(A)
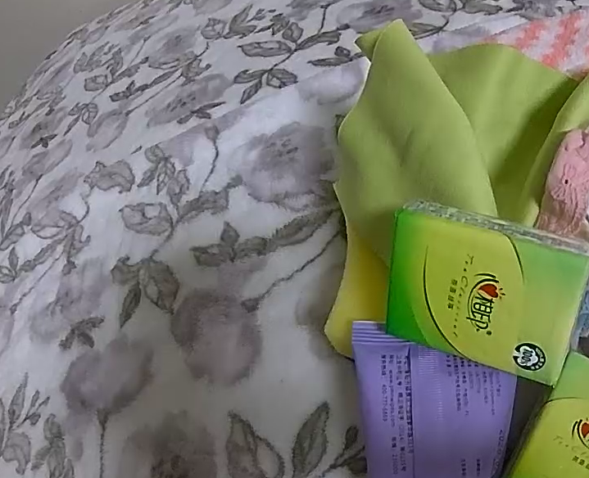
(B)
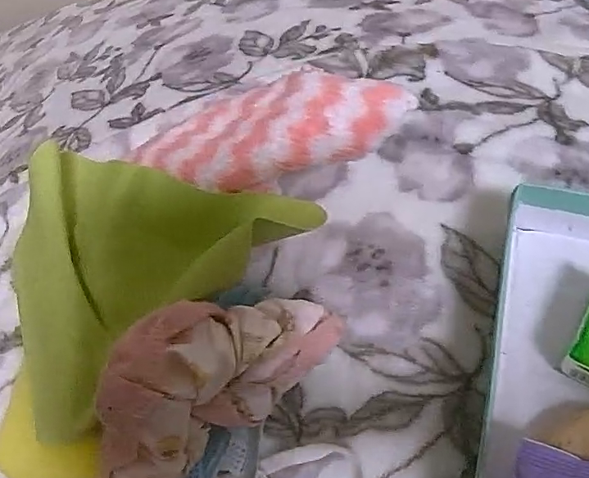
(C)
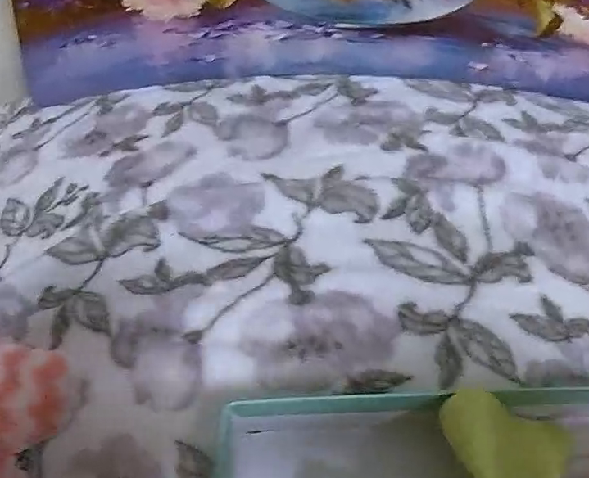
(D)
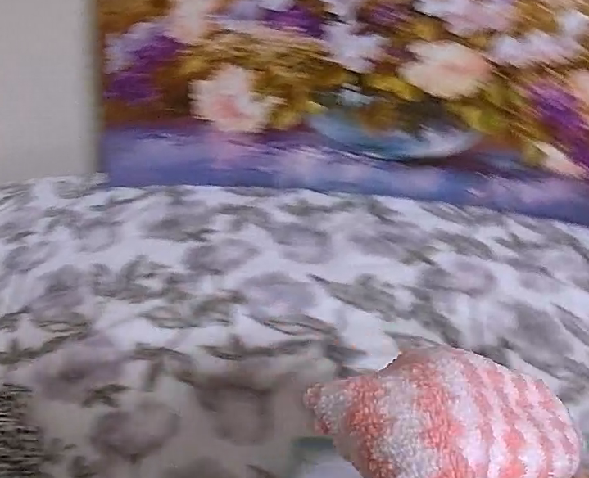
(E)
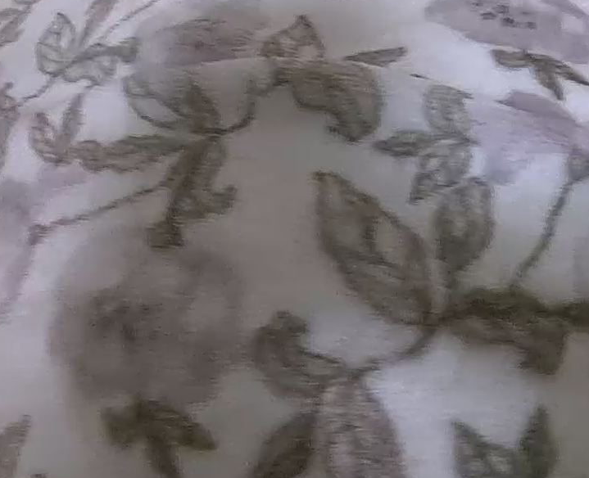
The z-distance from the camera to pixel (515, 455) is 11 centimetres.
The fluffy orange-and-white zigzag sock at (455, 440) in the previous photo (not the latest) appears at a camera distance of 9 centimetres.
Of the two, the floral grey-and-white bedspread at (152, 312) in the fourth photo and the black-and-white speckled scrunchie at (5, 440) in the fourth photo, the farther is the floral grey-and-white bedspread.
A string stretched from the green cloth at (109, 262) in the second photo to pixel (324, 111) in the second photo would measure 9 centimetres.
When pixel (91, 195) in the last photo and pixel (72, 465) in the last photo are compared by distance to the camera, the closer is pixel (72, 465) in the last photo.
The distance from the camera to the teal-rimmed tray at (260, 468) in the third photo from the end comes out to 20 centimetres.
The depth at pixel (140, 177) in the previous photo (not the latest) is 54 centimetres.
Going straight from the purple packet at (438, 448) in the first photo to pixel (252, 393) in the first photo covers 10 centimetres.
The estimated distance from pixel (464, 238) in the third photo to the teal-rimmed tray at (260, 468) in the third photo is 17 centimetres.
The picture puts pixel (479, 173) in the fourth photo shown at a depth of 48 centimetres.
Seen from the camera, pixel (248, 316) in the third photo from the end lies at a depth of 26 centimetres.
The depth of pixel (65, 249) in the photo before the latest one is 47 centimetres.
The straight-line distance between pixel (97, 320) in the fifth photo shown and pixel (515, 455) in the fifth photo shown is 13 centimetres.
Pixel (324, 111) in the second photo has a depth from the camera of 17 centimetres.
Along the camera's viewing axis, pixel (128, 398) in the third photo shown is 23 centimetres out.
